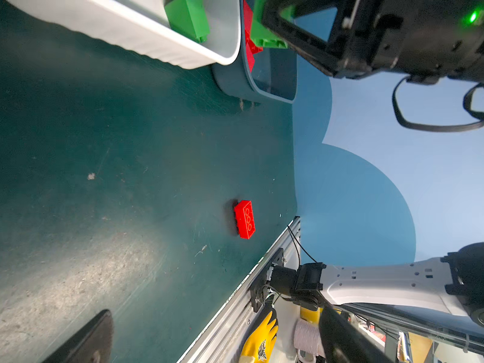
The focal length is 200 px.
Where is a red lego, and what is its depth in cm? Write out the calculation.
Pixel: (243, 209)
Endpoints: (241, 200), (247, 238)
Apparent span = √((247 − 241)² + (238 − 200)²) = 38 px
Real span ≈ 6.9 cm
Distance from the camera = focal length × real span / apparent span = 200 × 6.9 / 38 = 36.3 cm
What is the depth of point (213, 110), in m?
0.316
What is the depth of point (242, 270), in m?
0.427
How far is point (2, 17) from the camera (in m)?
0.135
